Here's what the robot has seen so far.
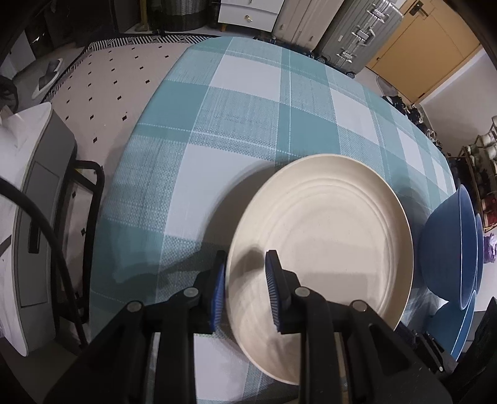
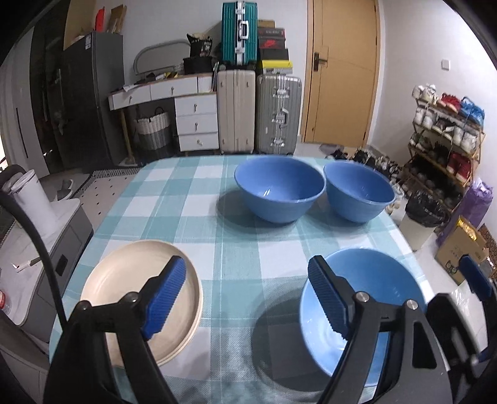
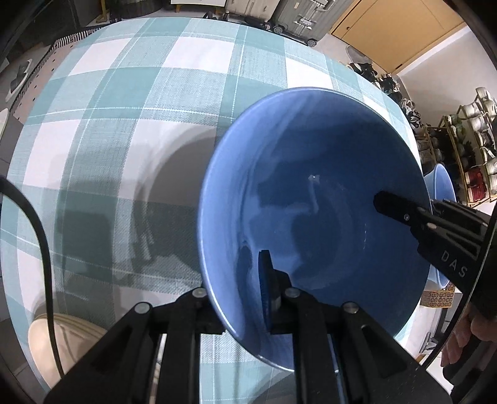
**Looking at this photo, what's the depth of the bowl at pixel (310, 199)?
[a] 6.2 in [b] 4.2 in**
a

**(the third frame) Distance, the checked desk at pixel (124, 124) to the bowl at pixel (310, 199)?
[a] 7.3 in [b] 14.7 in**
a

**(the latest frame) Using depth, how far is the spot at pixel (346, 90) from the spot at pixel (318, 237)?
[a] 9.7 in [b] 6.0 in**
a

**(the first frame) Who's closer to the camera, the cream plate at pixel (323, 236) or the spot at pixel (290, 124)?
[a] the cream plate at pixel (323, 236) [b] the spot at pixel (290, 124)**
a

